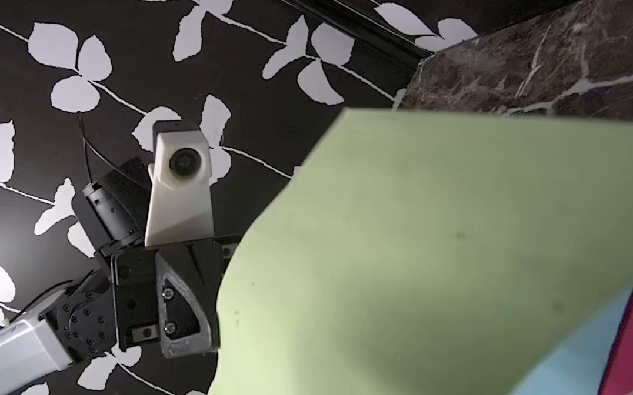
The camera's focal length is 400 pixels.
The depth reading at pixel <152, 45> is 635mm.
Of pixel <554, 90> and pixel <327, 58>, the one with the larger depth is pixel <327, 58>.
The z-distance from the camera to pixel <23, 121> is 604mm.
